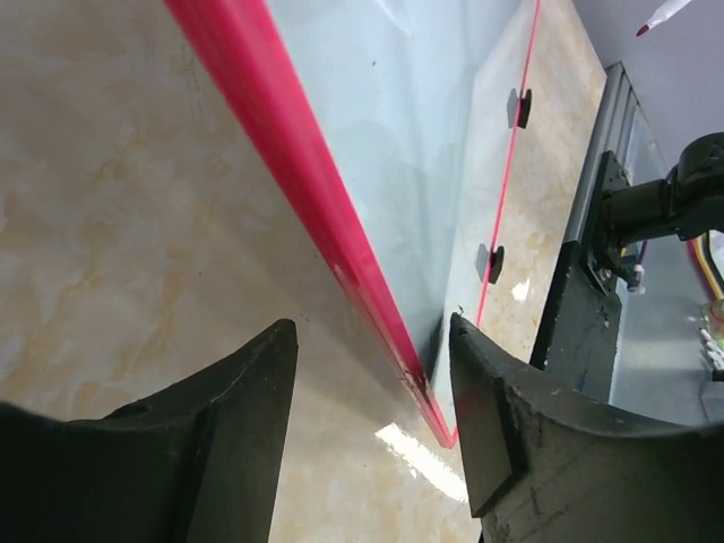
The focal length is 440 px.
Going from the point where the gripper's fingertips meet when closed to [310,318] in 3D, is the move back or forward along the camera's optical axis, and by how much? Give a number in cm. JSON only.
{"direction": "forward", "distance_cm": 7.7}

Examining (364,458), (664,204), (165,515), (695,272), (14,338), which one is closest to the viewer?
(165,515)

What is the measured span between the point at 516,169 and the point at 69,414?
37.1 cm

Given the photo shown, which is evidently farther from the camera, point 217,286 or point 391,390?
point 391,390

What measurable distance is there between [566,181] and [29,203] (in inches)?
18.20

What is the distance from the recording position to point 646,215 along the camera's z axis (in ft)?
1.501

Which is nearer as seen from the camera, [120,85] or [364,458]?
[120,85]

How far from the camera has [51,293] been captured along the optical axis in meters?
0.155

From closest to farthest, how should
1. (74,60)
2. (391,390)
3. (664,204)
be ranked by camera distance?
(74,60), (391,390), (664,204)

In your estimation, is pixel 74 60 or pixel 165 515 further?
pixel 74 60

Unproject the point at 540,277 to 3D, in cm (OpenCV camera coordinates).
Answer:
(15.5, 0.5, 39.7)

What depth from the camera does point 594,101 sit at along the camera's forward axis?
0.570m

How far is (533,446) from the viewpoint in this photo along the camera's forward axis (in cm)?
6.8

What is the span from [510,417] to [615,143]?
2.046 ft

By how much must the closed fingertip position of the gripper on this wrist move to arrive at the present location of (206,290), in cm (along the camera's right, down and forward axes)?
(-7.1, -1.1, 4.3)

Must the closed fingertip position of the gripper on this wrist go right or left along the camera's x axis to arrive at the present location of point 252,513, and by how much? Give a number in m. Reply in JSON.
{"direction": "left", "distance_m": 0.027}

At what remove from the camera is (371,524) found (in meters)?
0.232

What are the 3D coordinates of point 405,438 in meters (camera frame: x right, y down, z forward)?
(0.022, 0.097, 0.258)

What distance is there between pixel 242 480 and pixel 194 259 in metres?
0.121

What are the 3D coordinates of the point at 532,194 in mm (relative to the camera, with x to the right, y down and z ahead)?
(154, -73, 412)

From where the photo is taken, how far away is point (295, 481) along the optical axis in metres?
0.207

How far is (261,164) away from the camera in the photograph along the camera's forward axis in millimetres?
221

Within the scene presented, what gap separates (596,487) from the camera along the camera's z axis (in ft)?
0.176

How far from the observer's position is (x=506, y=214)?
37.4 centimetres

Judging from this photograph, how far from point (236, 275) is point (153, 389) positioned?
0.059 meters

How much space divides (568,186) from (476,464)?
0.431m

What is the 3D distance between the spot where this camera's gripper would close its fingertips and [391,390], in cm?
11.9
